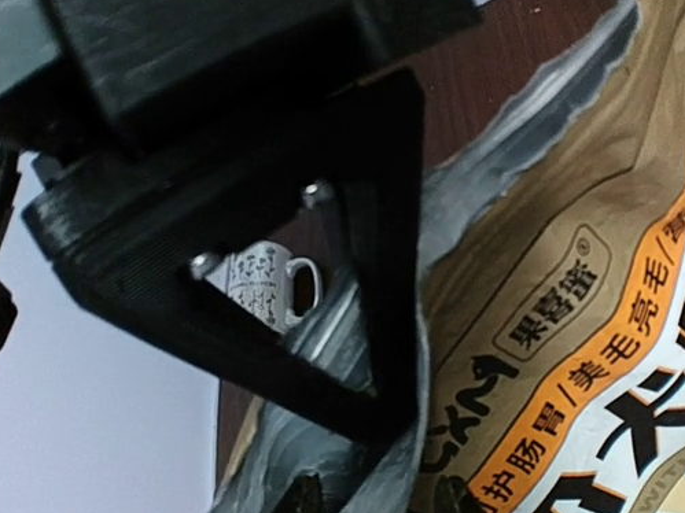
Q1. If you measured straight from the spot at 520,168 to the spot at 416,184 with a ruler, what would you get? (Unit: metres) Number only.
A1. 0.030

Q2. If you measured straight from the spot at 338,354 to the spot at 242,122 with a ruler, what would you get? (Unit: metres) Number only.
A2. 0.053

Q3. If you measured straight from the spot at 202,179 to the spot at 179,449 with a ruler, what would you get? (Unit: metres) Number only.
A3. 0.700

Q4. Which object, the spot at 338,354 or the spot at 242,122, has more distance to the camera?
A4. spot at 338,354

